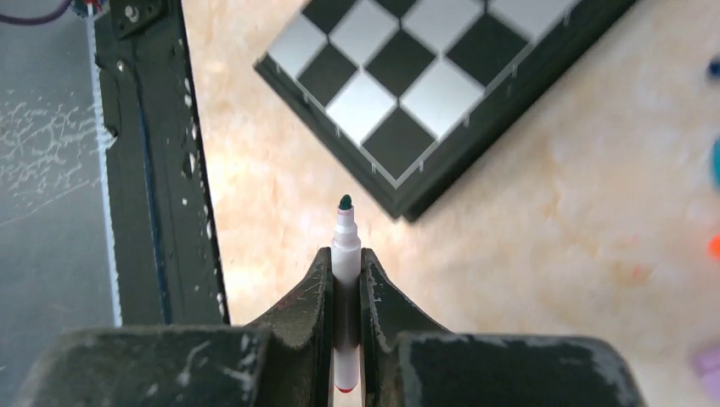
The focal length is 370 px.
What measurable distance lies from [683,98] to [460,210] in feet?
0.438

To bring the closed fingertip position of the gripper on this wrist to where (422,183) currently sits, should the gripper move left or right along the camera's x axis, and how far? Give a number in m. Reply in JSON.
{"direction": "right", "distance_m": 0.039}

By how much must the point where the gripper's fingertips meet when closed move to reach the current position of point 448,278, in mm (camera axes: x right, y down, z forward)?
(61, 26, 87)

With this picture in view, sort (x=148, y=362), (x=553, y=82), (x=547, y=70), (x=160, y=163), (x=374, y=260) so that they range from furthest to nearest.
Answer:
(x=160, y=163) → (x=553, y=82) → (x=547, y=70) → (x=374, y=260) → (x=148, y=362)

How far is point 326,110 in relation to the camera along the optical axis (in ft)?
0.785

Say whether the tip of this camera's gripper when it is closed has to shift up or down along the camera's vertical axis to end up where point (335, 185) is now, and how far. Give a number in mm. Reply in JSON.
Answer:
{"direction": "up", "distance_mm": 36}

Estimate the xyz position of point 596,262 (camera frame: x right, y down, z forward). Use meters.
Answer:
(0.134, 0.032, 0.206)

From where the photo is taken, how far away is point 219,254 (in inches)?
12.22

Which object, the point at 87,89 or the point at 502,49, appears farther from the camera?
the point at 87,89

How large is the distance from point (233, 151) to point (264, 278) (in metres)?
0.113

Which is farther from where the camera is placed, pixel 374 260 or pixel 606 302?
pixel 606 302

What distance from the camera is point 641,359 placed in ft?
0.634

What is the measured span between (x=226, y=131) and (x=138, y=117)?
0.109 metres

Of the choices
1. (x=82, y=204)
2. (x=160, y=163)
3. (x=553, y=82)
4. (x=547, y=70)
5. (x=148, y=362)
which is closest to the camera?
(x=148, y=362)

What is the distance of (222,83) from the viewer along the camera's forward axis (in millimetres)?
328

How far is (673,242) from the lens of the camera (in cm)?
19.3

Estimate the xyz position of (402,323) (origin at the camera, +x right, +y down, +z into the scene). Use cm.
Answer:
(0.9, 2.5, 7.7)

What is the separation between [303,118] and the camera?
0.246m

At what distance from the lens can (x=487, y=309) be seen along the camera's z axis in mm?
225

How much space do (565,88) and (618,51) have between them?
0.112 feet

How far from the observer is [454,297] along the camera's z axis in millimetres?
233

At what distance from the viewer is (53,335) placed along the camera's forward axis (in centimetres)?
37.2

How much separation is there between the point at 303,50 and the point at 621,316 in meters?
0.253

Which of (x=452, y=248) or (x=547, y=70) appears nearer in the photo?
(x=547, y=70)

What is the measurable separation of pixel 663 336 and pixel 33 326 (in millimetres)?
547

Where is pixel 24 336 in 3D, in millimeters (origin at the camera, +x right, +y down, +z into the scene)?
(-361, 140, 390)

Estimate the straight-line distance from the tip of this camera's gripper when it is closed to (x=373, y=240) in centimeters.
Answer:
11.0
